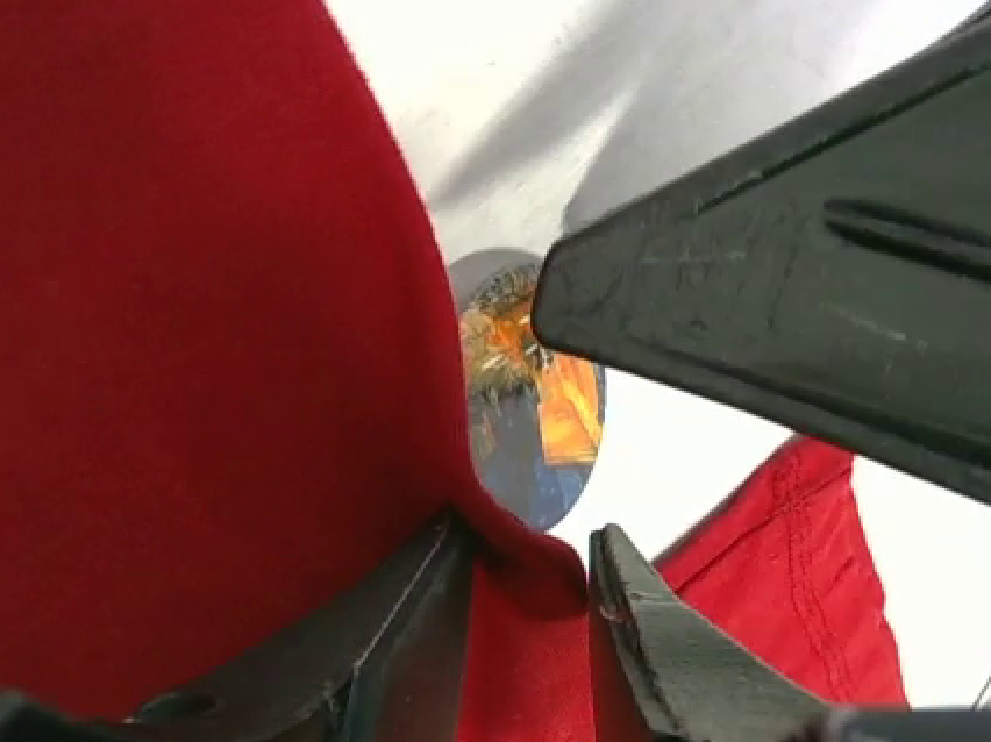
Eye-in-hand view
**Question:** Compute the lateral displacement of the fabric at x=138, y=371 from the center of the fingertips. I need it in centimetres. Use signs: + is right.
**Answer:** -4

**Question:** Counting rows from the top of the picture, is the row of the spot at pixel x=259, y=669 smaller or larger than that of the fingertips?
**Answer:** larger

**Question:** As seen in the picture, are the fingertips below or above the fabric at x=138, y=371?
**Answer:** below

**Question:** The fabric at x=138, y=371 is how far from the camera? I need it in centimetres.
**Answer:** 10

